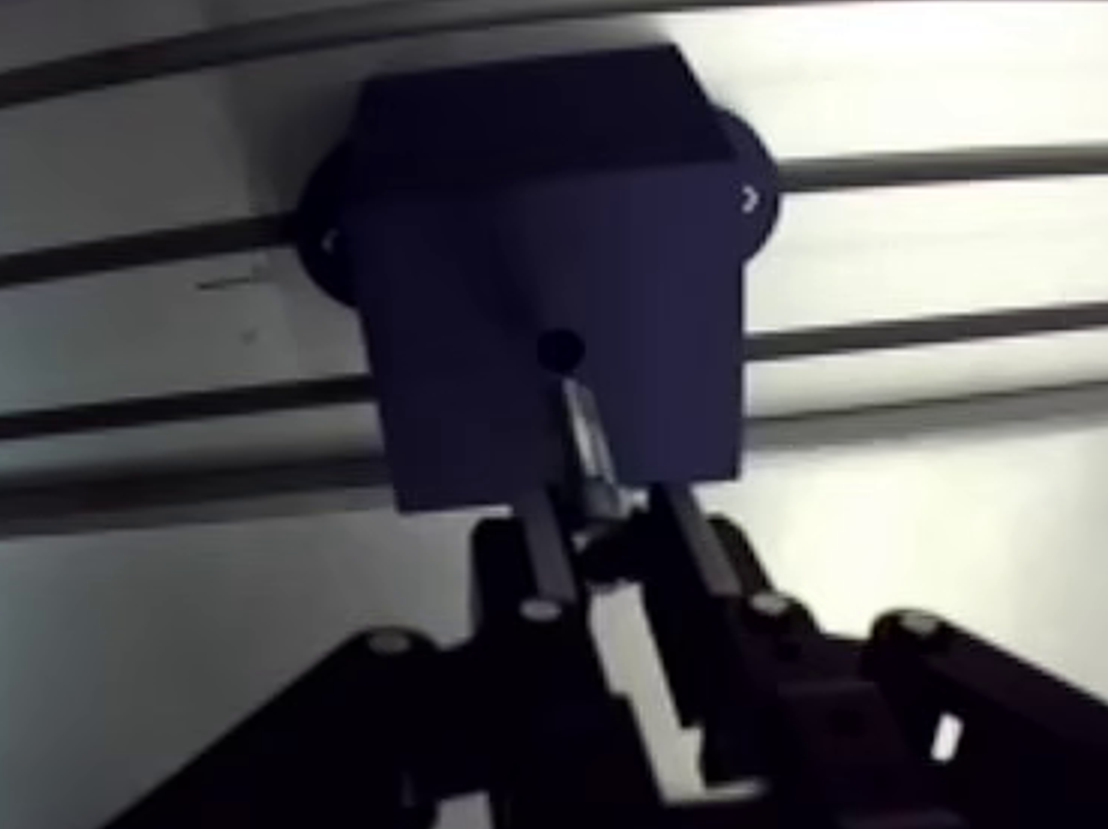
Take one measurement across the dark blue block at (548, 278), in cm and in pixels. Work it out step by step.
Physical size ~ 7.8 cm
Endpoints: (342, 303), (751, 255)
Size in pixels = sqrt((751 - 342)**2 + (303 - 255)**2) = 412 px
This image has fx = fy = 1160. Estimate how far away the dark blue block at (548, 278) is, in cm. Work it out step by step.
Depth = focal length * physical size / size in pixels = 1160 * 7.8 / 412 = 22.0 cm
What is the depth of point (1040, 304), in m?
0.290
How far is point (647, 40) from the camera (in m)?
0.255
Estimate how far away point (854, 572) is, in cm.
33.7
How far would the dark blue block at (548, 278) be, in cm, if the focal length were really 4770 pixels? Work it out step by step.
Depth = focal length * physical size / size in pixels = 4770 * 7.8 / 412 = 90.3 cm
